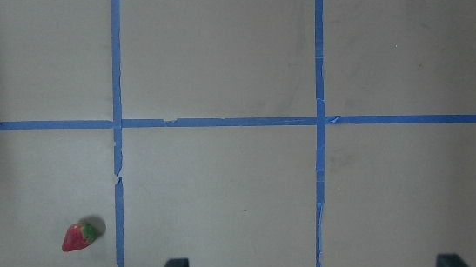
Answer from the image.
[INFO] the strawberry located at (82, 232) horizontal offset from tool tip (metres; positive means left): +0.24
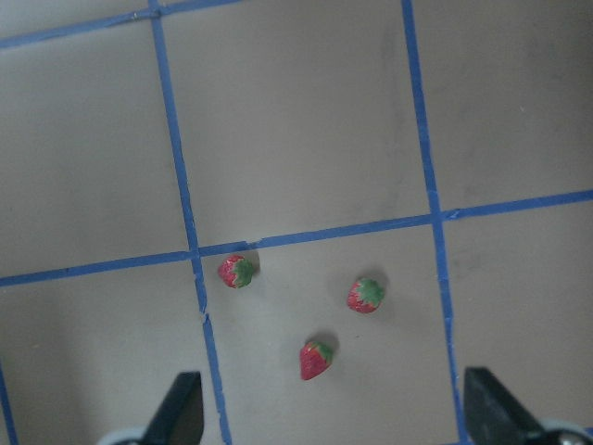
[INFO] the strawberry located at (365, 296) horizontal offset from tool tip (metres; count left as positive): -0.05
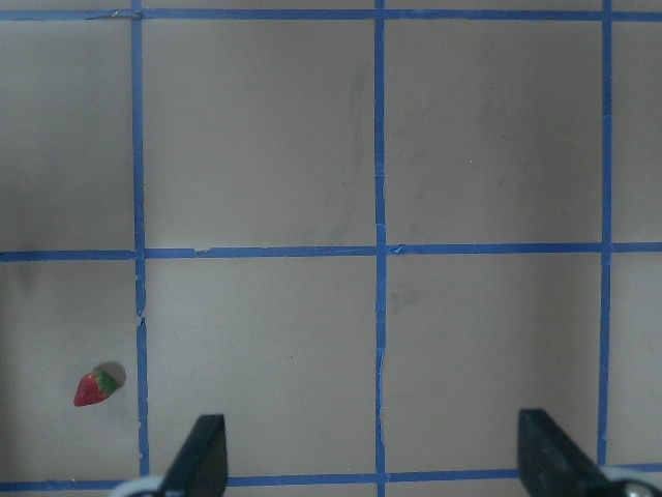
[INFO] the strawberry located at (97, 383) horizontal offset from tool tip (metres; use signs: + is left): +0.25
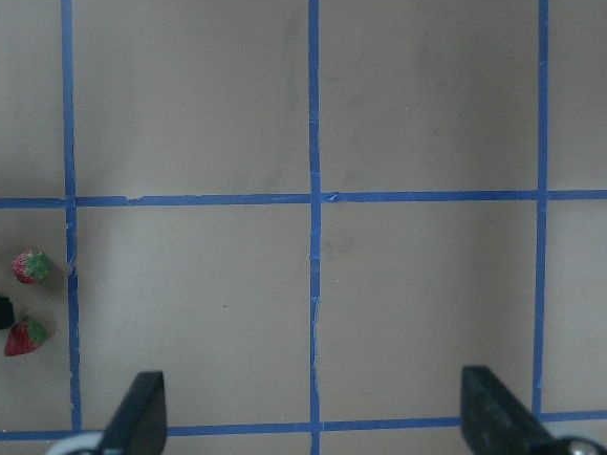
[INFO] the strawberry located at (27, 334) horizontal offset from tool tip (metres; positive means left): +0.25
